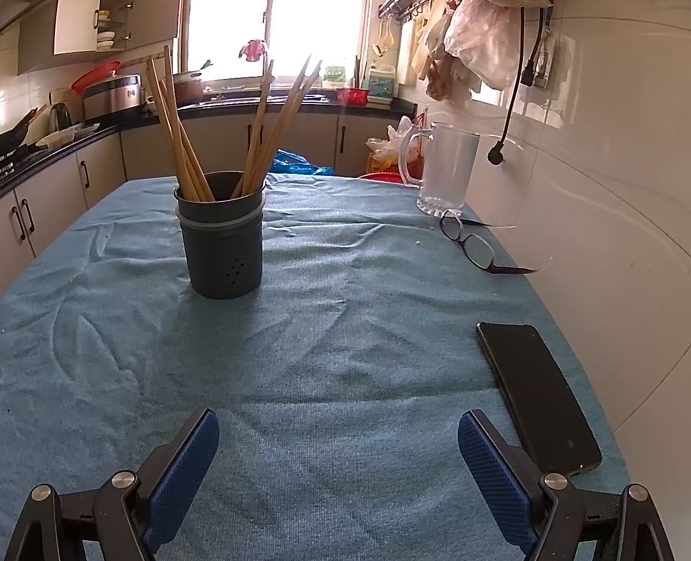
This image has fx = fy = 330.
Which sits further from the lens, the surface at (93, 482) or the black phone at pixel (536, 395)?
a) the black phone at pixel (536, 395) b) the surface at (93, 482)
Answer:
a
Which sits further from the lens, the chopsticks at pixel (179, 133) or the surface at (271, 120)?
a) the surface at (271, 120) b) the chopsticks at pixel (179, 133)
Answer:
a
Which sits further from the lens, the surface at (63, 254) or the surface at (540, 248)?
a) the surface at (63, 254) b) the surface at (540, 248)
Answer:
b
Which sits further from the lens, the surface at (426, 120) or the surface at (94, 360)?
a) the surface at (426, 120) b) the surface at (94, 360)
Answer:
a
Estimate the distance from the camera to the surface at (237, 166).
a) 143.5 centimeters b) 80.8 centimeters
Answer:
a
Using depth, how far is the black phone at pixel (536, 395) from the chopsticks at pixel (179, 133)?
a) 37.9 centimeters b) 80.0 centimeters
Answer:
a
Estimate the true distance between the surface at (426, 120) and the surface at (271, 120).
a) 21.0 centimeters b) 30.8 centimeters c) 45.3 centimeters d) 66.5 centimeters
Answer:
d
I'd like to know the distance between the surface at (237, 166) and the surface at (94, 360).
a) 65.7 centimeters b) 139.8 centimeters
Answer:
b
